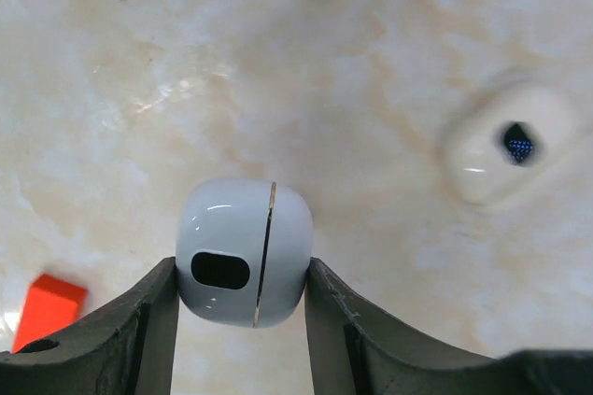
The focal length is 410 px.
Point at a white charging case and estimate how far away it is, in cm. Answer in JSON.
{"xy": [245, 231], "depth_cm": 12.2}
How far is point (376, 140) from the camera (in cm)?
18.4
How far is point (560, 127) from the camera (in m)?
0.159
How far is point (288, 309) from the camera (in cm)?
13.2
